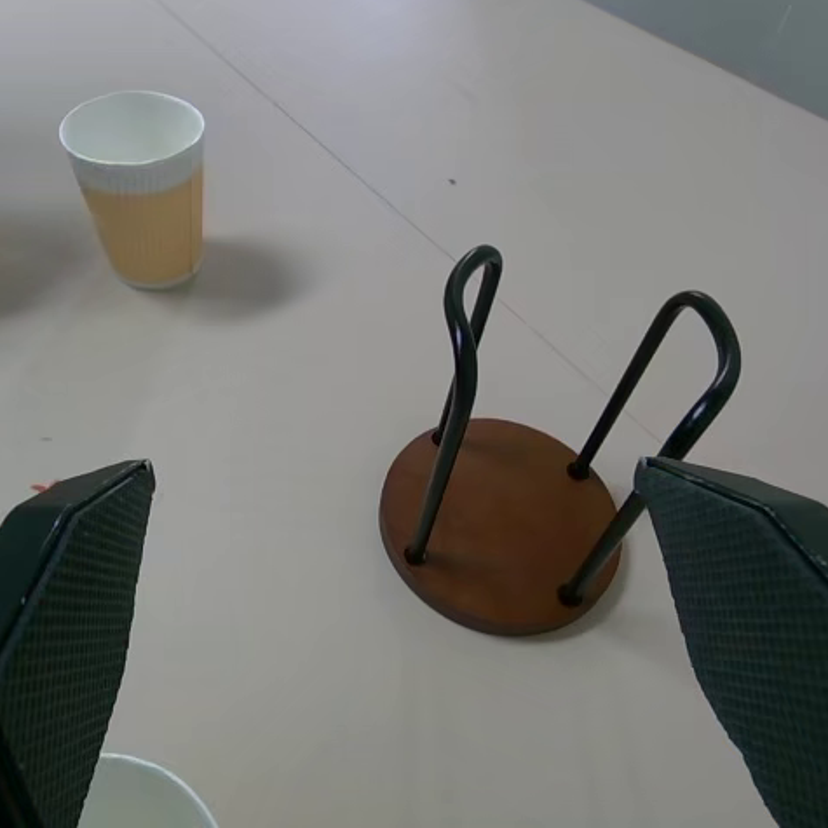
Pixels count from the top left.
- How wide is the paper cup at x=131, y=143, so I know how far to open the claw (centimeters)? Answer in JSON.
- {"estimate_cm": 5.9}
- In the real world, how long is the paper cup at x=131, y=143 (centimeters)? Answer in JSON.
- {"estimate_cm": 10.1}
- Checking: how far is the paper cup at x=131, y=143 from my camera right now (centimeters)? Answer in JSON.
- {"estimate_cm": 36.7}
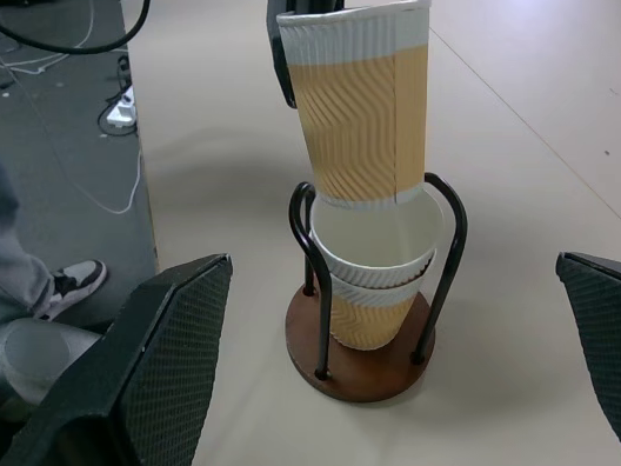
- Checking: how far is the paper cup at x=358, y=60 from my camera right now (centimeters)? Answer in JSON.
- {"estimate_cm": 17.4}
